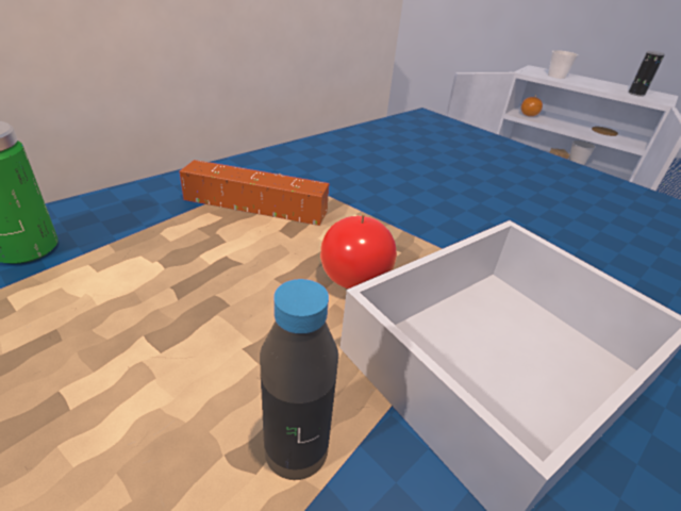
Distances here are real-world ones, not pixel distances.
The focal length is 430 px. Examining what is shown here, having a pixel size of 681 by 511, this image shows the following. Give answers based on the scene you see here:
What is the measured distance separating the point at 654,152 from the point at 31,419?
1.683 metres

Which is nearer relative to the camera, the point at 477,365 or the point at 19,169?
the point at 477,365

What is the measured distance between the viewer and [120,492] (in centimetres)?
29.0

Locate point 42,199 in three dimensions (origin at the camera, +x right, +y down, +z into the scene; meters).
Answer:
(-0.324, -0.061, 0.464)

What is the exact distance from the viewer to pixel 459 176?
744 millimetres

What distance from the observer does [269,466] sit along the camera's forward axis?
0.310 m

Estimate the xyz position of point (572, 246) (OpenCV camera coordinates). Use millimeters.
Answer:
(320, -12, 588)

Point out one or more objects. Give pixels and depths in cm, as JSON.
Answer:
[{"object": "bottle", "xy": [298, 380], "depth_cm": 24.1}, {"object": "bin", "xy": [509, 356], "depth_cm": 41.2}, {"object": "box", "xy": [255, 192], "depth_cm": 57.0}]

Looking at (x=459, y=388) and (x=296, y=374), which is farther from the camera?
(x=459, y=388)

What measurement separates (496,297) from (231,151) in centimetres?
61.6

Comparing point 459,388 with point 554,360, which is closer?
point 459,388

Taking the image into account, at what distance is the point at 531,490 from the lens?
257 mm

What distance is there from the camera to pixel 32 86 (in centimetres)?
59.8

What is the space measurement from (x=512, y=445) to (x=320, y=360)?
0.130m

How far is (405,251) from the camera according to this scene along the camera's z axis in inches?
21.47

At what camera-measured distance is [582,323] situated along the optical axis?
44.0 cm

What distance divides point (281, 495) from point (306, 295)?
0.520 ft

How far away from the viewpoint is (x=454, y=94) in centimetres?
155.0
